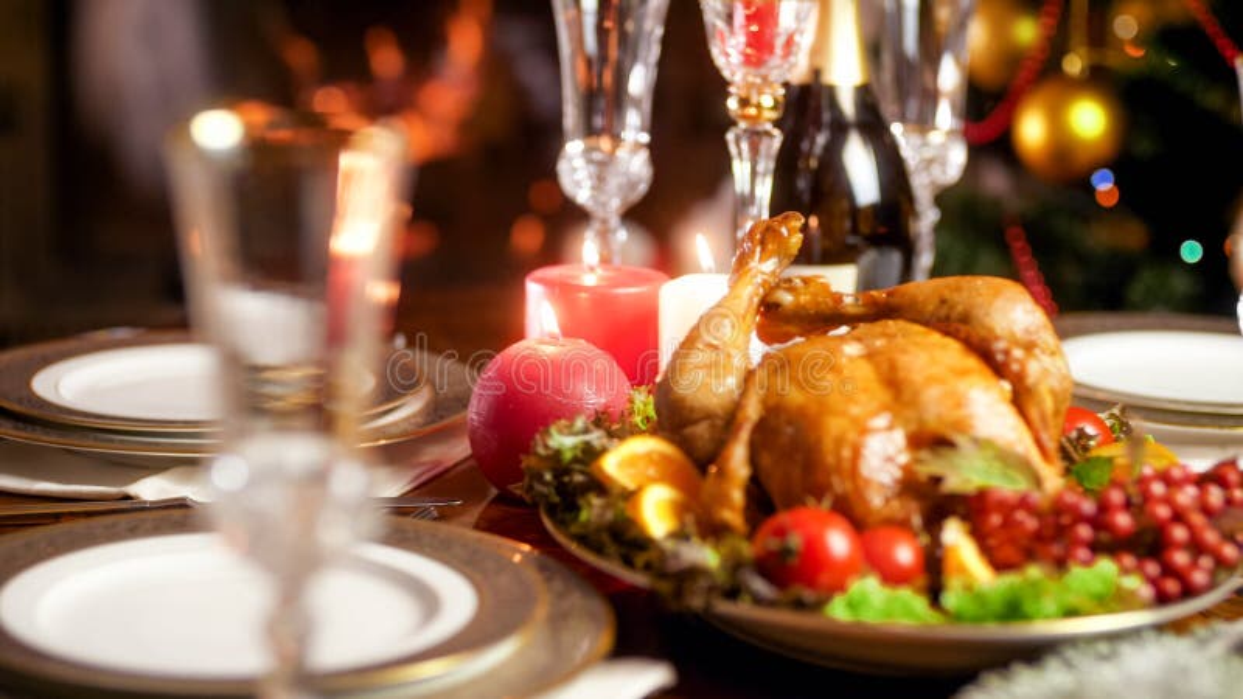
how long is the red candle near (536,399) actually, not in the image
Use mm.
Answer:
76 millimetres
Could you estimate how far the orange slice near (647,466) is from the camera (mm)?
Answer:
910 millimetres
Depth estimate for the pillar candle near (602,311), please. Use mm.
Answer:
1083 millimetres
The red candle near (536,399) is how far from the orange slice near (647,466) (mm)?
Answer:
114 millimetres
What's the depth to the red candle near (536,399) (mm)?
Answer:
1010 millimetres
